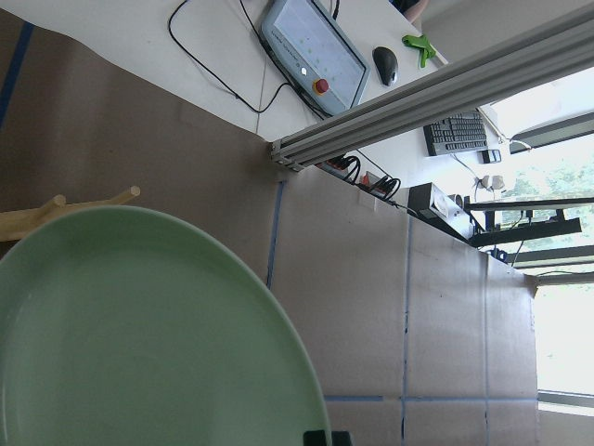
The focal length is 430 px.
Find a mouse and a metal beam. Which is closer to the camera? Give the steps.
Mouse: at (386, 62), depth: about 117.4 cm
Metal beam: at (555, 50), depth: about 42.4 cm
Depths: 42.4 < 117.4
Closer: metal beam
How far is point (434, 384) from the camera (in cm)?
98.1
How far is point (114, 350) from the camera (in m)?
0.200
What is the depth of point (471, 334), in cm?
113.4
